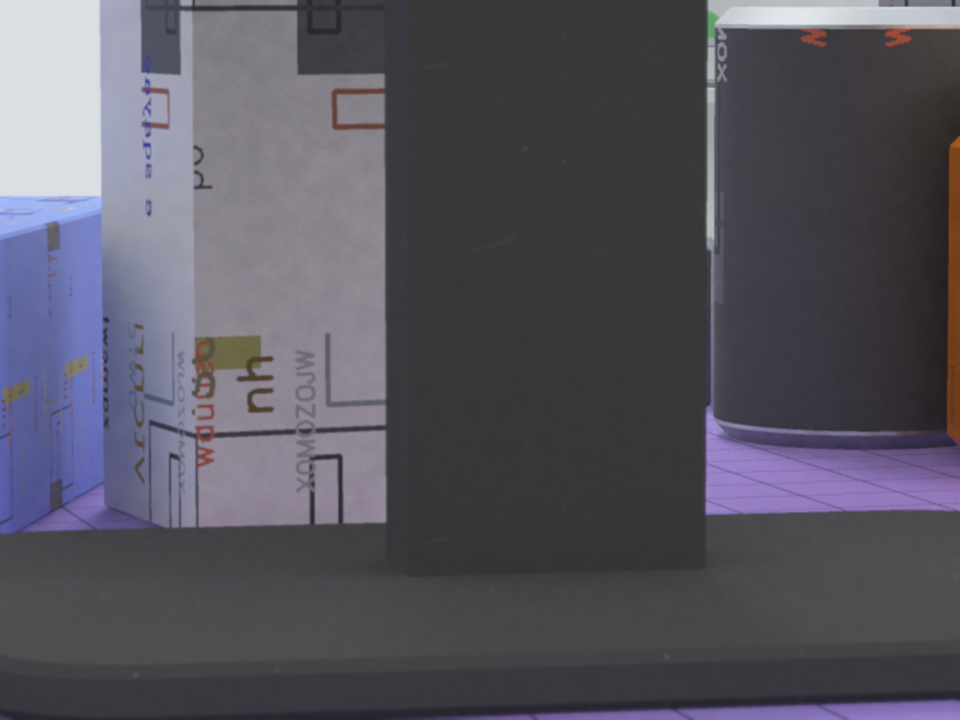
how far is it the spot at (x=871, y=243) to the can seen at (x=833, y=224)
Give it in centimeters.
roughly 1.1 cm
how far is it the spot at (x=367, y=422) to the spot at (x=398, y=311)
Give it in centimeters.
roughly 13.2 cm
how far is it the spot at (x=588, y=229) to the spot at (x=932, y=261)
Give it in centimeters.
roughly 30.5 cm
